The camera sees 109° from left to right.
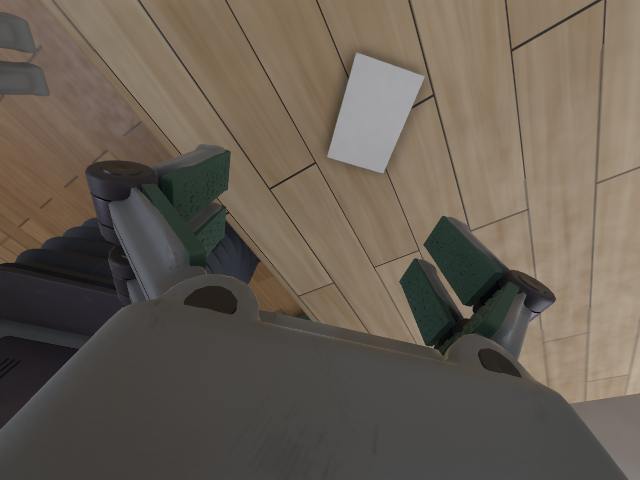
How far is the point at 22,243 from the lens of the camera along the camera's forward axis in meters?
1.553

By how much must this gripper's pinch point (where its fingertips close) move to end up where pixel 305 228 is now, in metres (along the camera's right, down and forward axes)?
(-0.034, -0.015, 0.334)

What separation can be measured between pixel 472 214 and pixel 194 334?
503 mm

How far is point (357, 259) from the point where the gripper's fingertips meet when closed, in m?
0.380

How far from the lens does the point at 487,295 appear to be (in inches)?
3.53

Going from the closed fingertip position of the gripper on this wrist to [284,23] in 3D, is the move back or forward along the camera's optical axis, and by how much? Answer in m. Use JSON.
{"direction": "forward", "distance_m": 0.171}

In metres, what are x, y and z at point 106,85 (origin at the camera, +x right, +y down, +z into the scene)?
(-0.968, -0.700, 1.032)

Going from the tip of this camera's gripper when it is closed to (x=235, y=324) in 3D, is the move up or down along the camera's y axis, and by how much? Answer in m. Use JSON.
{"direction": "down", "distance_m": 0.021}

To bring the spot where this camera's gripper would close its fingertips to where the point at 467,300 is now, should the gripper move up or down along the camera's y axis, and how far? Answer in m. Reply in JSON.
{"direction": "down", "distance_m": 0.033}

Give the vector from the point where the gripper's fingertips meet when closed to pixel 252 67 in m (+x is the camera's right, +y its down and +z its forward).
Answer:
(-0.101, -0.240, 0.198)

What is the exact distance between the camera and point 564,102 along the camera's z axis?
329 millimetres

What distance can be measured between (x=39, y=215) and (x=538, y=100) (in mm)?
2343

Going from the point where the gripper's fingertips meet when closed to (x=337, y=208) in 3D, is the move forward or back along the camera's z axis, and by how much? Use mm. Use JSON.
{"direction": "forward", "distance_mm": 307}

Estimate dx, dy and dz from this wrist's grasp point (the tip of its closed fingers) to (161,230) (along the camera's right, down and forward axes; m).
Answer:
(-0.040, 0.006, -0.078)

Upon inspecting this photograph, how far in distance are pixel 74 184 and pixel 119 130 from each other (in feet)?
1.620

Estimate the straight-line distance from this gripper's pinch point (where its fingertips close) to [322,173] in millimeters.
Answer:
294

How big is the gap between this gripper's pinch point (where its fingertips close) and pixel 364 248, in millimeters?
364

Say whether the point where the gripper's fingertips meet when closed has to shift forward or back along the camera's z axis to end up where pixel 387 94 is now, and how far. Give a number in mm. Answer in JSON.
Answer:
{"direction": "forward", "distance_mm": 196}

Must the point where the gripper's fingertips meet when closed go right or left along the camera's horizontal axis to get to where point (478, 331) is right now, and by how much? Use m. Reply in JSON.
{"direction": "right", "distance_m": 0.037}

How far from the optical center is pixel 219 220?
0.118 meters
